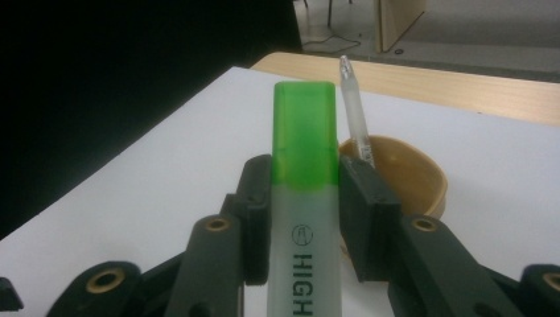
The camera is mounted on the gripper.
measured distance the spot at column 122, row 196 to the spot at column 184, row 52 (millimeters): 742
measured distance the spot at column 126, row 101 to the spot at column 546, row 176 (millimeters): 954
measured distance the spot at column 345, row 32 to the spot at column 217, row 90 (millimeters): 1773
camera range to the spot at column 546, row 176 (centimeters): 22.4
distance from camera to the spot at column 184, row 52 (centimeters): 96.2
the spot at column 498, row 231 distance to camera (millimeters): 205
